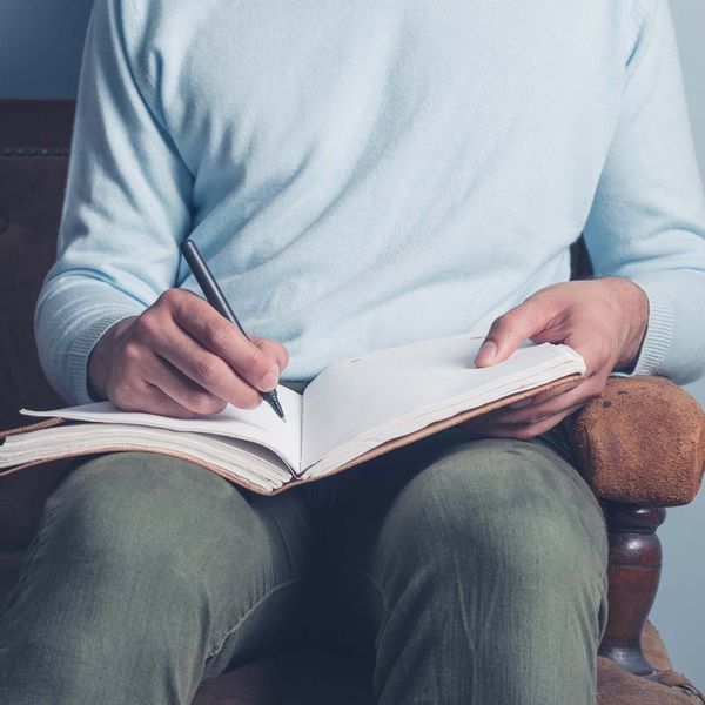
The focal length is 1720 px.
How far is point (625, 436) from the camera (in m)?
1.113
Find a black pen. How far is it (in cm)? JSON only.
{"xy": [219, 303], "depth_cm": 110.2}
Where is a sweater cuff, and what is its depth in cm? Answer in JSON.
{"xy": [653, 334], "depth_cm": 123.3}
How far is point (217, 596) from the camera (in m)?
0.997
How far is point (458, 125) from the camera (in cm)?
128.1
